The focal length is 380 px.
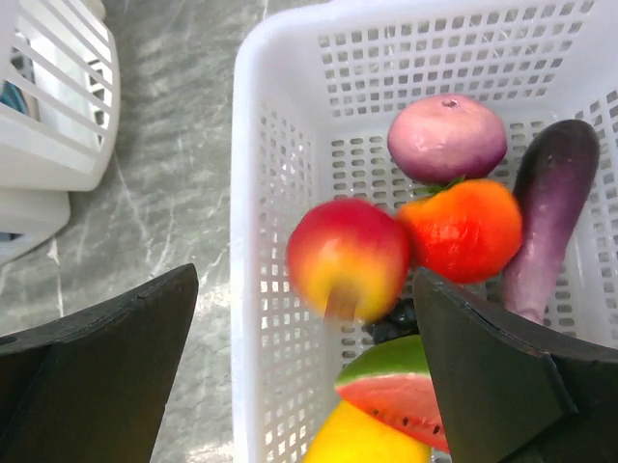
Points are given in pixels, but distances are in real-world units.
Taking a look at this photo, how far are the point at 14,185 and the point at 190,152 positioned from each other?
0.134m

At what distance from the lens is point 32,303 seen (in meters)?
0.346

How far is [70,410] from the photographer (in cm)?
7.5

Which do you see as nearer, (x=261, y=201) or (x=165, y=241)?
(x=261, y=201)

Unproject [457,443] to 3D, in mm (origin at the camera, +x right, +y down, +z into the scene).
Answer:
(39, 59, 103)

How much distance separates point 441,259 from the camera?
0.732 ft

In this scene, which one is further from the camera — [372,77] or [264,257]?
[372,77]

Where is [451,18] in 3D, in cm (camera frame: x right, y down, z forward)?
(8.1, -12.7, 22.6)

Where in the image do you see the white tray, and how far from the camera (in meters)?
(245, 194), 0.224 meters

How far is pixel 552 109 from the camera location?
288 millimetres

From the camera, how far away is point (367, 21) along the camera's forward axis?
0.230 meters

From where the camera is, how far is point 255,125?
238 millimetres

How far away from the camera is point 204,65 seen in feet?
1.174

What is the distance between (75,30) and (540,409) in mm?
374

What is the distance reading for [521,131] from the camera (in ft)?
0.977

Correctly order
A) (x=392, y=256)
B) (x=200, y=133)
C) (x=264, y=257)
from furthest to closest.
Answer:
(x=200, y=133), (x=264, y=257), (x=392, y=256)

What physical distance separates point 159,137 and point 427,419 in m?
0.317

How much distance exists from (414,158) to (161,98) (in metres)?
0.250

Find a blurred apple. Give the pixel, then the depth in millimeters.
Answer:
(349, 256), 206 millimeters
